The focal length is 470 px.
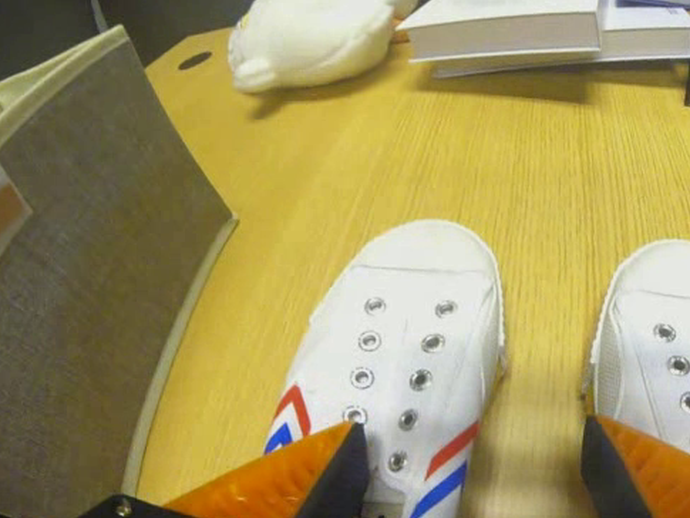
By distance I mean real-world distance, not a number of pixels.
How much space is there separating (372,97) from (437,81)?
63 mm

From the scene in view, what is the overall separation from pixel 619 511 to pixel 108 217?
0.262m

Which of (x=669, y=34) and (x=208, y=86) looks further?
(x=208, y=86)

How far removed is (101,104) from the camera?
8.31 inches

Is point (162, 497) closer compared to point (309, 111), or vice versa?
point (162, 497)

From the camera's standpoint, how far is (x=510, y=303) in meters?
0.222

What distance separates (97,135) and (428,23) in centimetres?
26.6

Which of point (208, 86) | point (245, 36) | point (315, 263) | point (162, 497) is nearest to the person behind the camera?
point (162, 497)

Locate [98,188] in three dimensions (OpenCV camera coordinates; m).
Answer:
(-0.134, -0.040, 0.221)

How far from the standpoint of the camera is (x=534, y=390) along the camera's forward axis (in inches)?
7.45

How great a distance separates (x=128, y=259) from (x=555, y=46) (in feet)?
1.093

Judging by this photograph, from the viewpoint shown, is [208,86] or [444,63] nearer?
[444,63]

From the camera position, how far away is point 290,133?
40.2cm

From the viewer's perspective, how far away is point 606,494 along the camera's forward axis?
10.1 cm

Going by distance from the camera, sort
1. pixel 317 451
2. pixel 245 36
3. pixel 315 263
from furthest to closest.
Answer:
pixel 245 36, pixel 315 263, pixel 317 451

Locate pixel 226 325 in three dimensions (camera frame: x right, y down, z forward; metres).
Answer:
(-0.073, 0.045, 0.275)

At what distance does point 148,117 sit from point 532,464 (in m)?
0.282

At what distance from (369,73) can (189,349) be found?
13.56 inches

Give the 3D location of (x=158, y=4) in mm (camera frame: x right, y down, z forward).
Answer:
(-435, -576, 781)

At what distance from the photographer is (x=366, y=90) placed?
0.419 m

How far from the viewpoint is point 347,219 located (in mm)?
302

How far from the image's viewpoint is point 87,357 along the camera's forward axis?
8.57 inches

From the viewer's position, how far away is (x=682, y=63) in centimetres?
32.5
